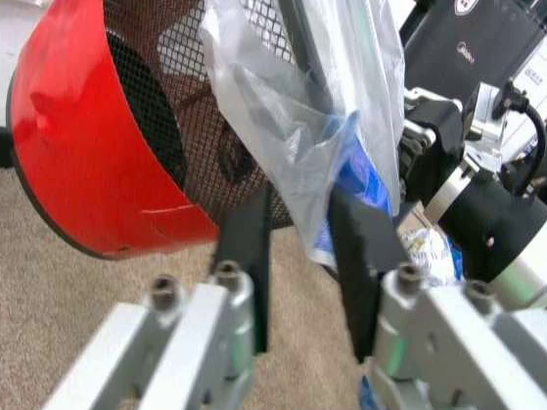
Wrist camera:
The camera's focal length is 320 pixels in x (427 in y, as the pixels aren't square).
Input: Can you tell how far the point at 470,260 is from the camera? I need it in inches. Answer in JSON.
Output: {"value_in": 10.7}
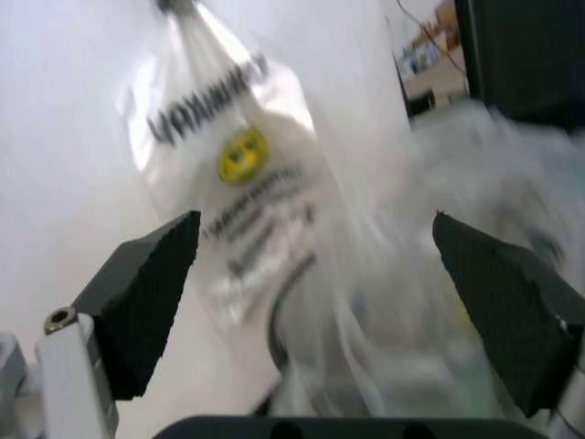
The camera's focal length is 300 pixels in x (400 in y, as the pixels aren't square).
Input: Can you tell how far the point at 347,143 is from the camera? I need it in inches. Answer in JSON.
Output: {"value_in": 25.9}
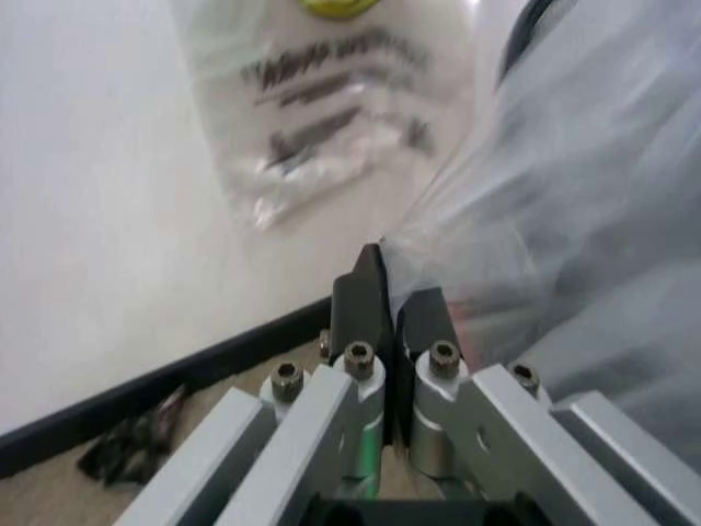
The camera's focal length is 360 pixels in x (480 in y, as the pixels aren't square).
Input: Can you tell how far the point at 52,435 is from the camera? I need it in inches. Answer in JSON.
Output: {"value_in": 16.8}
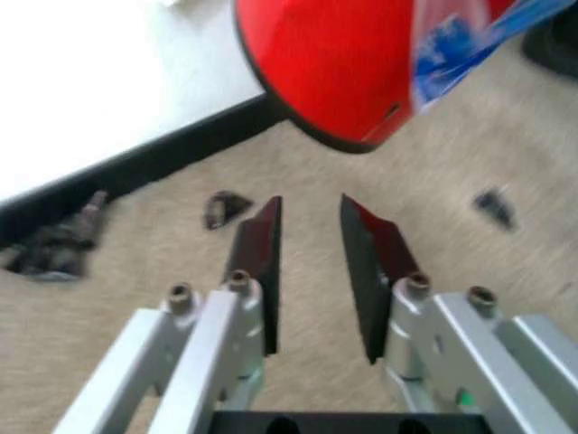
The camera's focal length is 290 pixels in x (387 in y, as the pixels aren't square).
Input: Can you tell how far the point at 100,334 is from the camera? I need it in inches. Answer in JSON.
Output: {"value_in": 13.0}
